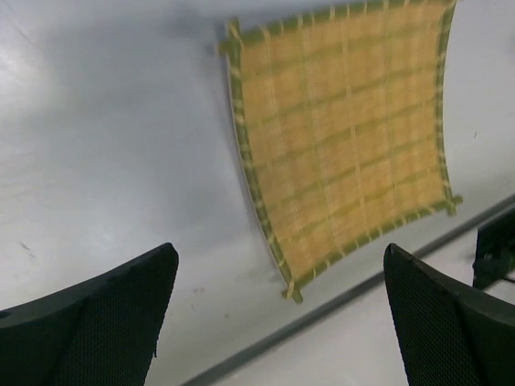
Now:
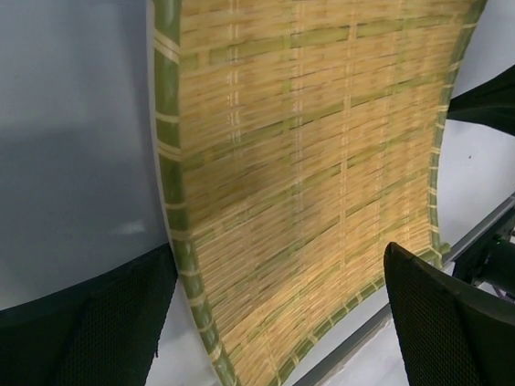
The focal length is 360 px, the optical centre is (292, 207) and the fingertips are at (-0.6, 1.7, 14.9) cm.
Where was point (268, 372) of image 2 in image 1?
[307, 264]
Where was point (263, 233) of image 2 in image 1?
[298, 170]
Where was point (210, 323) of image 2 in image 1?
[266, 219]
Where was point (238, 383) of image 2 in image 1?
[286, 262]
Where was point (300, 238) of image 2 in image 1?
[325, 177]
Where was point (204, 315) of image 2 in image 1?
[263, 212]
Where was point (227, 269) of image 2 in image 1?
[276, 190]
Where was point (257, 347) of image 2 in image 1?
[299, 245]
